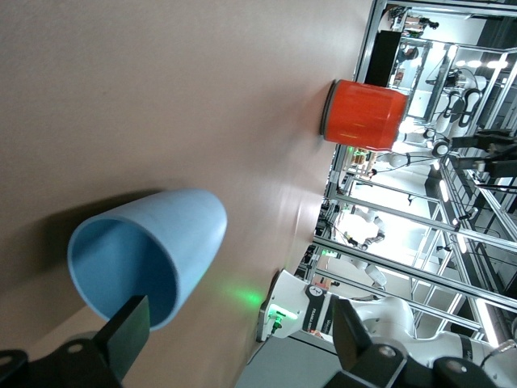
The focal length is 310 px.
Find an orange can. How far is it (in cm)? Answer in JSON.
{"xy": [363, 115], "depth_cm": 82.3}
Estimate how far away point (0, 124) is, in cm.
14.0
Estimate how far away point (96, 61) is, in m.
0.18
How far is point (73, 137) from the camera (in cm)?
17.6
